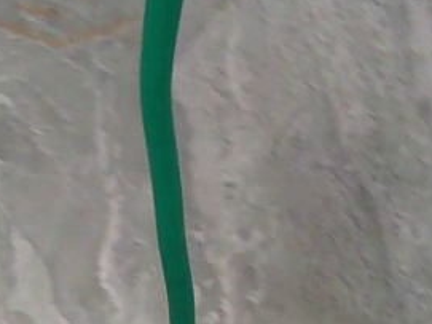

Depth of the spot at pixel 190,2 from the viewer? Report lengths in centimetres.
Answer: 13.9 cm
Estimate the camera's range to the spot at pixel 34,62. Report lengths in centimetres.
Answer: 14.5 cm
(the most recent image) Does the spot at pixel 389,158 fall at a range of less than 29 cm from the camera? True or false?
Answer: true
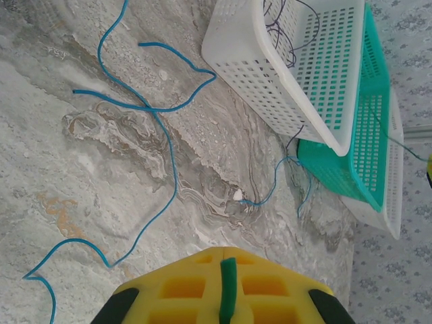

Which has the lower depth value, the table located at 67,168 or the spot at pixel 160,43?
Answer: the table located at 67,168
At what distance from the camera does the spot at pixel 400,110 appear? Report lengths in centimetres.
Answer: 77.2 cm
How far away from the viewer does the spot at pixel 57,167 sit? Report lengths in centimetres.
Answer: 19.1 cm
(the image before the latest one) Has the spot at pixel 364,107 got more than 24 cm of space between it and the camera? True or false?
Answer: false
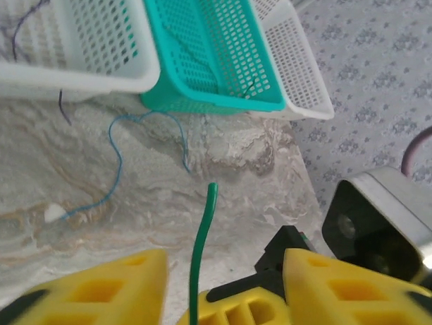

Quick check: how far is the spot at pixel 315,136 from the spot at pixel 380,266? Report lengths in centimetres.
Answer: 69.0 cm
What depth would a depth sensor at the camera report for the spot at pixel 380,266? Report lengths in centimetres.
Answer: 10.2 cm
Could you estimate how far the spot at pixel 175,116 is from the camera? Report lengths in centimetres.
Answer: 43.0 cm
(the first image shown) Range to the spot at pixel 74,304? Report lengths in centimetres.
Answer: 14.1 cm
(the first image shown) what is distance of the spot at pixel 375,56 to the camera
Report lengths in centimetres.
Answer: 13.3 cm
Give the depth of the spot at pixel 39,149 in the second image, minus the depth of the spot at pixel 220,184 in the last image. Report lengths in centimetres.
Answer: -26.9 cm
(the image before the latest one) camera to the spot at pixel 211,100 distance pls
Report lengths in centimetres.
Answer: 31.6 cm
